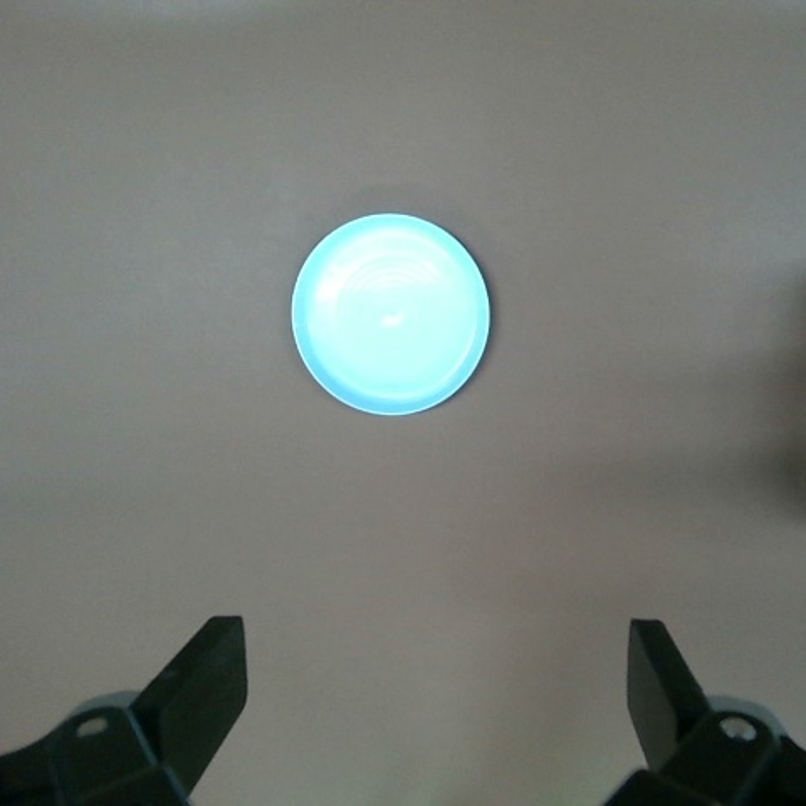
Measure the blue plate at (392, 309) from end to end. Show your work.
Physical size ~ 18.4 cm
Edges: (391, 214), (391, 413)
Apparent size = 413 - 214 = 199 px
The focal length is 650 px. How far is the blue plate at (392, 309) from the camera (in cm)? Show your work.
Distance from the camera = focal length * physical size / apparent size = 650 * 18.4 / 199 = 60.1 cm
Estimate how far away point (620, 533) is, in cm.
64.0
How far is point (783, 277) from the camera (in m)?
0.60
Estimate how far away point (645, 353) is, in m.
0.61
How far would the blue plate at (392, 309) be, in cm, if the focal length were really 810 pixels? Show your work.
Distance from the camera = focal length * physical size / apparent size = 810 * 18.4 / 199 = 74.9 cm
